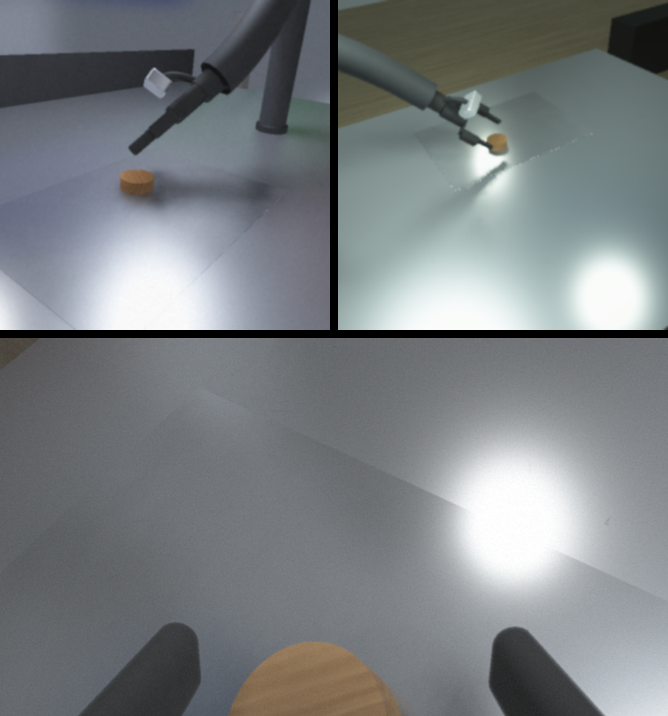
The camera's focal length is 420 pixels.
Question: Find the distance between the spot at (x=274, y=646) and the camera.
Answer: 18.3cm.

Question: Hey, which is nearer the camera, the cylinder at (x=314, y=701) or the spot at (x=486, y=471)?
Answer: The cylinder at (x=314, y=701).

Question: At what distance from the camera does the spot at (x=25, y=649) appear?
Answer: 24.6cm.

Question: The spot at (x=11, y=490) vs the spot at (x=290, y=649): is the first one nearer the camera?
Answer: No.

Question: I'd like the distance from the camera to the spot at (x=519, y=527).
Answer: 17.0cm.

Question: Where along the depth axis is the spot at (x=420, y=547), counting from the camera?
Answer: 18.2cm.

